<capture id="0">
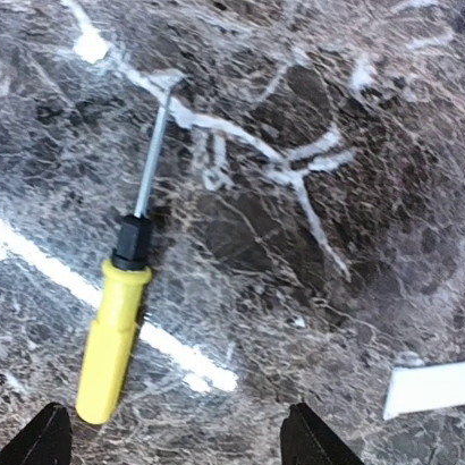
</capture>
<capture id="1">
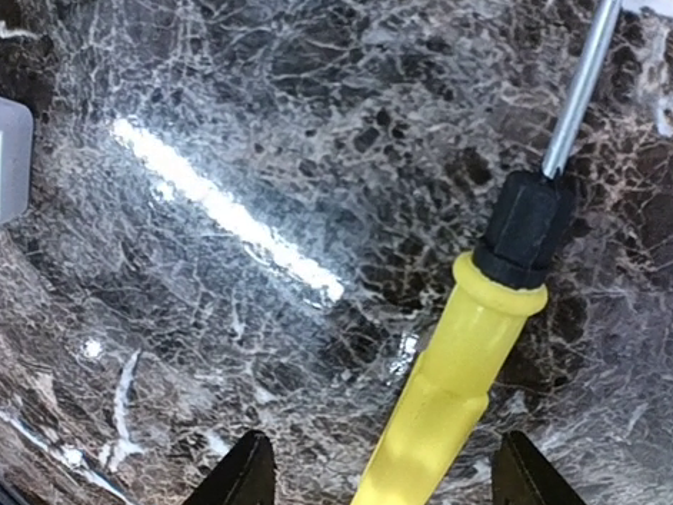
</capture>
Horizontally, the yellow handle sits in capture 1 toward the right.
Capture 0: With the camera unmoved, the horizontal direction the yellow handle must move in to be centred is right.
